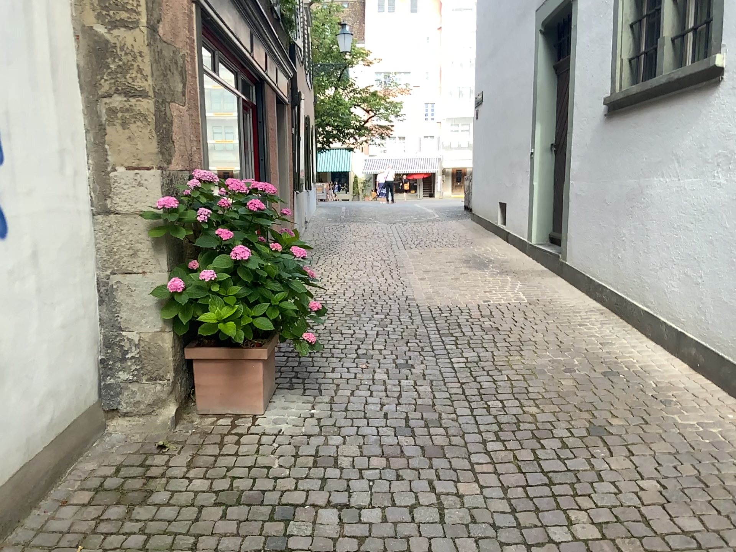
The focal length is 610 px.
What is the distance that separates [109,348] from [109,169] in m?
0.90

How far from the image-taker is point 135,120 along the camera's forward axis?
2973mm

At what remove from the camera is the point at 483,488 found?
267cm

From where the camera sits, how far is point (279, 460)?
289 cm

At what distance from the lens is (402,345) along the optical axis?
4.62 meters

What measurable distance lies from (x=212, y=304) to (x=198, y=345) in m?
0.48

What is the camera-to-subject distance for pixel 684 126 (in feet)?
13.3

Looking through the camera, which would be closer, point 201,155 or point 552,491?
point 552,491

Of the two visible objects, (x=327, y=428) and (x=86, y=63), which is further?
(x=327, y=428)

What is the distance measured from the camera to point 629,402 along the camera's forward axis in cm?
344

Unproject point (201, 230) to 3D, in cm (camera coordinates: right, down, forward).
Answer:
(-83, -24, 316)

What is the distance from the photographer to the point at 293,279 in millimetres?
3387

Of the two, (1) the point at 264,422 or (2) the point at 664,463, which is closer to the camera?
(2) the point at 664,463

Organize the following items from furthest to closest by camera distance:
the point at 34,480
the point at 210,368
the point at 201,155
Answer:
the point at 201,155
the point at 210,368
the point at 34,480

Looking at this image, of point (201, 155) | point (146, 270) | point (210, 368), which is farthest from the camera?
point (201, 155)

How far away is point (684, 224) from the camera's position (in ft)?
13.3

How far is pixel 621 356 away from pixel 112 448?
128 inches

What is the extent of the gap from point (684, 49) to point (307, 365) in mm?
3248

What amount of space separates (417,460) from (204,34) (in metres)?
3.29

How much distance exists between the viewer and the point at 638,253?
4.78 metres

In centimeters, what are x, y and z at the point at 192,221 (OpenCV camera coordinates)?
(-86, -28, 312)

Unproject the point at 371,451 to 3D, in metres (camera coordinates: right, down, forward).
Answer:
(0.04, 0.86, 2.99)

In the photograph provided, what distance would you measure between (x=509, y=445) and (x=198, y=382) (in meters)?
1.70
